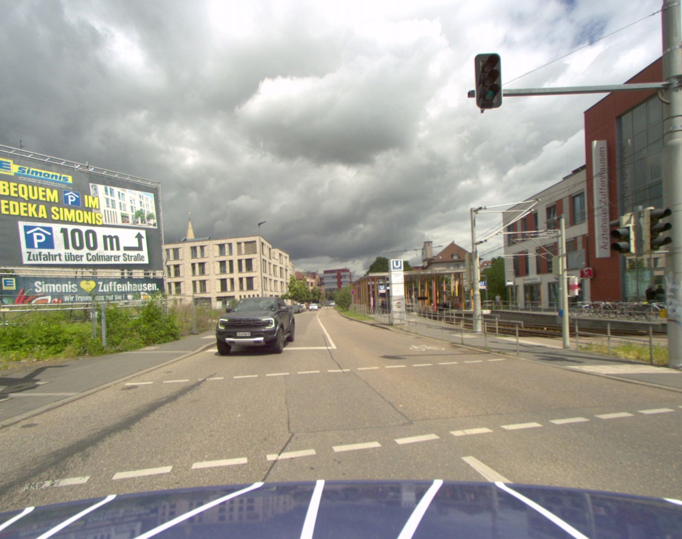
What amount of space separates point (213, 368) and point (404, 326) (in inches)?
560

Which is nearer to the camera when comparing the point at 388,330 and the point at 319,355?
the point at 319,355

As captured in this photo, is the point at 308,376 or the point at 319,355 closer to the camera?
the point at 308,376

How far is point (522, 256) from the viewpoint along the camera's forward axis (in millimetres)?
42860

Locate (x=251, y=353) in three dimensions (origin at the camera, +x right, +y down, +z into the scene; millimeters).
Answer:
(-3109, 2906, 11609)

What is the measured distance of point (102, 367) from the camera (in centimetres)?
899

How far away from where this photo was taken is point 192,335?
1668 cm

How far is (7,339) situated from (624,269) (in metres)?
35.8

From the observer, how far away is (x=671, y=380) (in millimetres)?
7022

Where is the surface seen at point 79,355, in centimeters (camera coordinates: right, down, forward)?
(-818, 269, 1016)

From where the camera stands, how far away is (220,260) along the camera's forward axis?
65672 mm

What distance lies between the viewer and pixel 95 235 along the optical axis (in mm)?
14195

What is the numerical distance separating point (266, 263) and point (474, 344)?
58048 millimetres

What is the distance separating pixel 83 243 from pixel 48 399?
32.7 ft

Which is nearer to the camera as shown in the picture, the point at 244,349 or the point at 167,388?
the point at 167,388

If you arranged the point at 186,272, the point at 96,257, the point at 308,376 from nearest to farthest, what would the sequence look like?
1. the point at 308,376
2. the point at 96,257
3. the point at 186,272

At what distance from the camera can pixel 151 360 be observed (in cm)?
995

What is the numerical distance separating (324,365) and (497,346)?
7.00 metres

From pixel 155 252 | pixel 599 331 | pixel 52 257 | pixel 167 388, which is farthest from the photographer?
pixel 599 331

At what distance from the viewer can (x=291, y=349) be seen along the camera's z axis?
1218 centimetres

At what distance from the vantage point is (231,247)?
65.8m

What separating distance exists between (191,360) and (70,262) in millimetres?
7512

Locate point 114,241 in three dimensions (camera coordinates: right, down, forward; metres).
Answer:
(-9.86, -1.17, 14.75)
